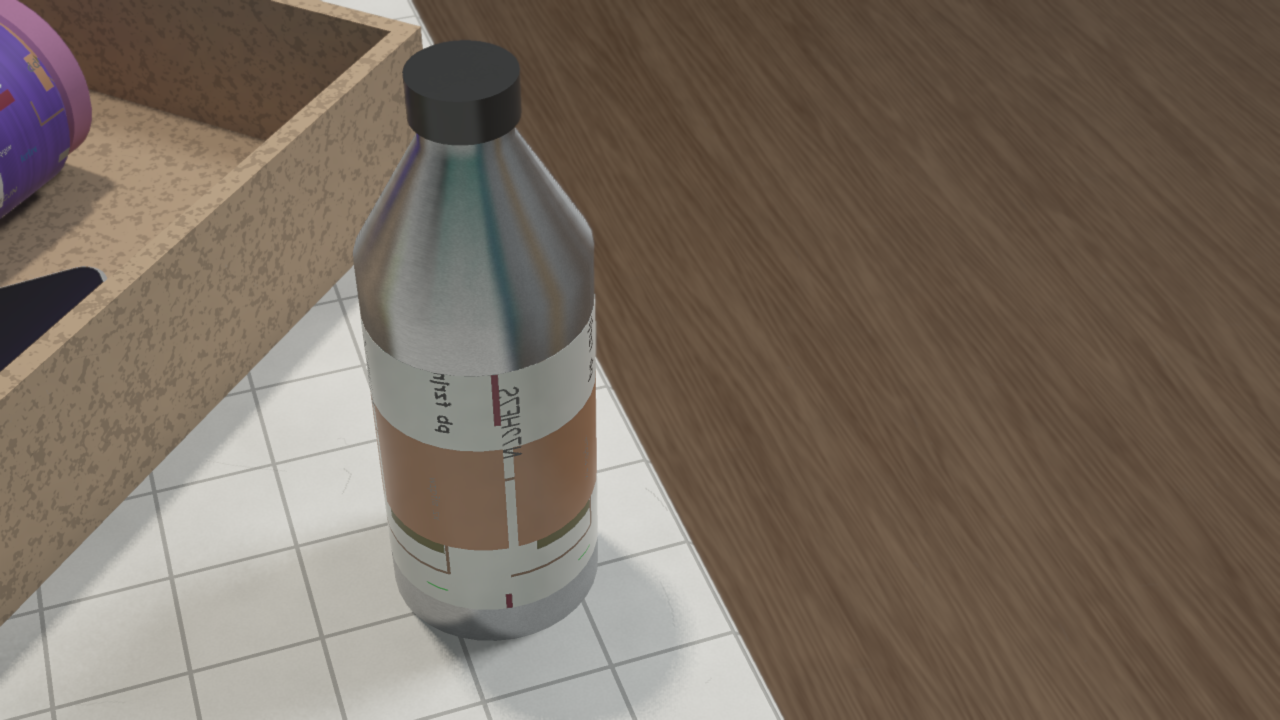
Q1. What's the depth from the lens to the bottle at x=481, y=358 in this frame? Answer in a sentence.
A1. The distance from the camera to the bottle at x=481, y=358 is 0.448 meters.

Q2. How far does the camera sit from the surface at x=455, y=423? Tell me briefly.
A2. The depth of the surface at x=455, y=423 is 0.463 meters.

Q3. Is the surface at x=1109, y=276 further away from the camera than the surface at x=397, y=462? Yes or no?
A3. Yes.

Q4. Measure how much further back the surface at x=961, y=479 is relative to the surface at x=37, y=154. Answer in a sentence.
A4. The camera's distance to the surface at x=961, y=479 is greater than its distance to the surface at x=37, y=154 by 1.144 meters.

